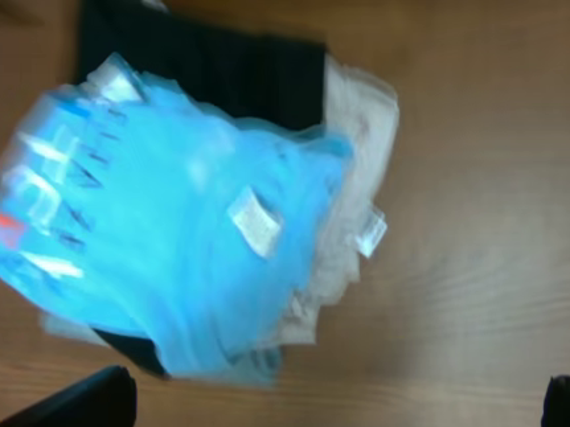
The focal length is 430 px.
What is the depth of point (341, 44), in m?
0.443
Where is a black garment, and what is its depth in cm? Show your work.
Pixel: (249, 73)
Edge pixels: (78, 35), (322, 88)
Apparent size = √((322 - 78)² + (88 - 35)²) = 250 px
Actual size ≈ 18.1 cm
Depth = focal length · actual size / apparent size = 430 · 18.1 / 250 = 31.1 cm
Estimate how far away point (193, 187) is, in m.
0.277
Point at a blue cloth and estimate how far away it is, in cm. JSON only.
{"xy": [127, 255], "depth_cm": 27.7}
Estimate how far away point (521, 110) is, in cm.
41.0
